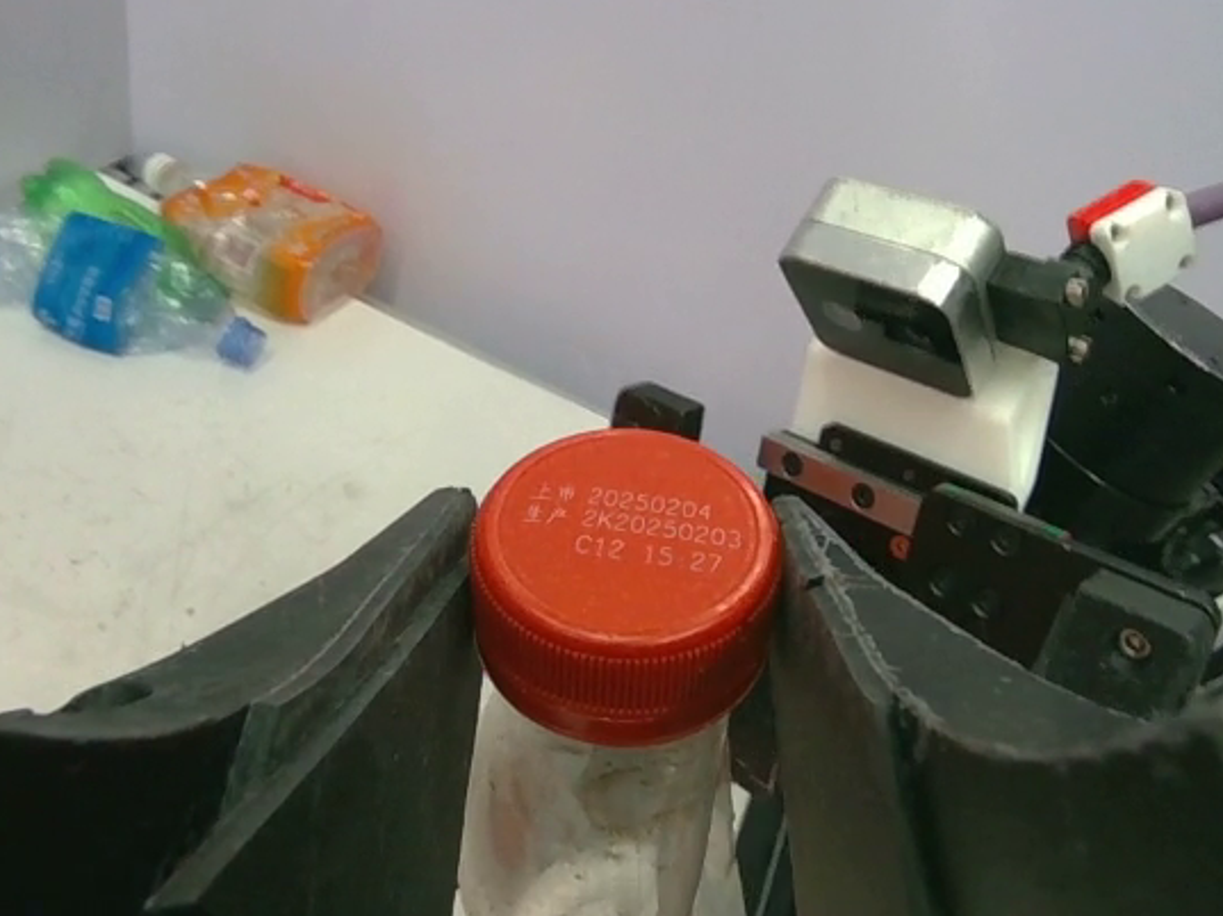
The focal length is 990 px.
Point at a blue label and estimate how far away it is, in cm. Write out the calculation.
Position in the image: (103, 251)
Endpoints: (73, 340), (111, 223)
Apparent span = √((111 − 73)² + (340 − 223)²) = 123 px
Actual span ≈ 8.7 cm
Depth = focal length × actual span ÷ apparent span = 990 × 8.7 ÷ 123 = 70.0 cm
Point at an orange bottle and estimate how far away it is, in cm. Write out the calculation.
Position in the image: (290, 247)
Endpoints: (159, 195), (369, 283)
Apparent span = √((369 − 159)² + (283 − 195)²) = 228 px
Actual span ≈ 17.5 cm
Depth = focal length × actual span ÷ apparent span = 990 × 17.5 ÷ 228 = 76.0 cm
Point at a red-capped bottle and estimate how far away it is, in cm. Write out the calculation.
Position in the image: (625, 527)
Endpoints: (490, 679), (748, 689)
Apparent span = √((748 − 490)² + (689 − 679)²) = 258 px
Actual span ≈ 3.1 cm
Depth = focal length × actual span ÷ apparent span = 990 × 3.1 ÷ 258 = 11.9 cm
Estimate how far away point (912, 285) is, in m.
0.195
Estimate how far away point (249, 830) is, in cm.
6.3
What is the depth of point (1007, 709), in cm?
7.0
